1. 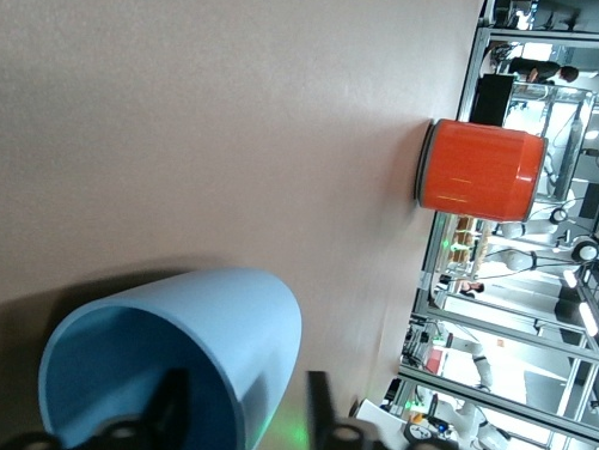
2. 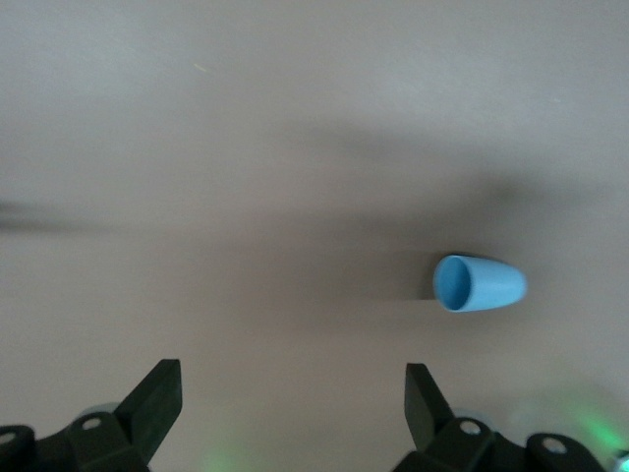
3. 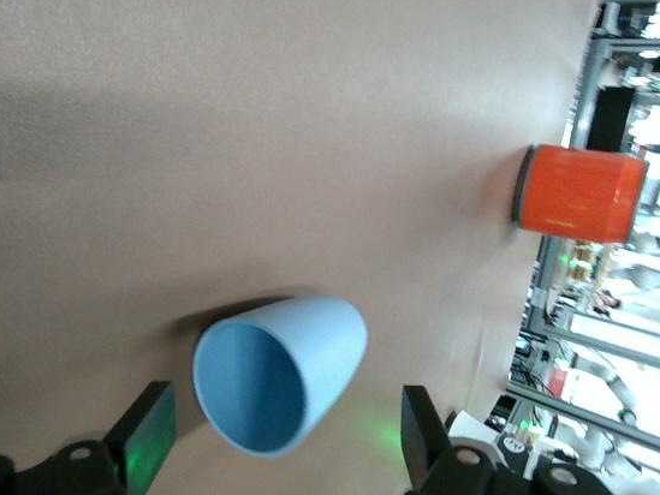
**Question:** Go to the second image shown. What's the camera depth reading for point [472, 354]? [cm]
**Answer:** Approximately 63.1 cm.

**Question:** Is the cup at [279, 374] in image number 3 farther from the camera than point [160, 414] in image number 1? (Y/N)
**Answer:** Y.

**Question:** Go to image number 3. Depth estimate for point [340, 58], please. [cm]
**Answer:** Approximately 32.1 cm.

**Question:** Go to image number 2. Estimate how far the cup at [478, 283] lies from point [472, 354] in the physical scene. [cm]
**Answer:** Approximately 20.5 cm.

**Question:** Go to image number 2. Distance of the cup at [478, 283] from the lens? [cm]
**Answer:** Approximately 48.5 cm.

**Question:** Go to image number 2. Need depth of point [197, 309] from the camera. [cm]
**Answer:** Approximately 49.8 cm.

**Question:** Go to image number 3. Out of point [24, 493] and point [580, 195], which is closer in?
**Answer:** Point [24, 493].

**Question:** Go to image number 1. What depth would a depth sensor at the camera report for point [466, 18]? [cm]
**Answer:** Approximately 106.5 cm.

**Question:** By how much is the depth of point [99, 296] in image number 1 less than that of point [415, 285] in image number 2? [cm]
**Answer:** 38.3 cm.

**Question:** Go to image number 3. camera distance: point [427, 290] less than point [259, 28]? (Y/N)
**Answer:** N.

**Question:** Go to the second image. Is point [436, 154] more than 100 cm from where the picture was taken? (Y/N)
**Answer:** N.

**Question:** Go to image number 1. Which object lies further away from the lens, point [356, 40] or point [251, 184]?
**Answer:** Point [356, 40].

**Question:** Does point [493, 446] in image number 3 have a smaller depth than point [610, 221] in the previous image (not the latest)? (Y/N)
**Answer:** N.

